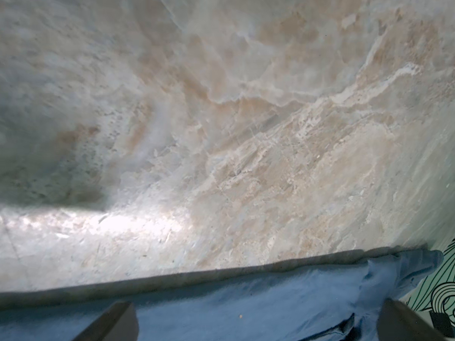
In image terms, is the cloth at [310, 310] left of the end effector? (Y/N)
N
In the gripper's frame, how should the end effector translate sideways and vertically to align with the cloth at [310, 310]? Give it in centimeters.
right by 5.7 centimeters and down by 16.3 centimeters
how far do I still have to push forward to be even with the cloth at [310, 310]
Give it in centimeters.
11.6 centimeters
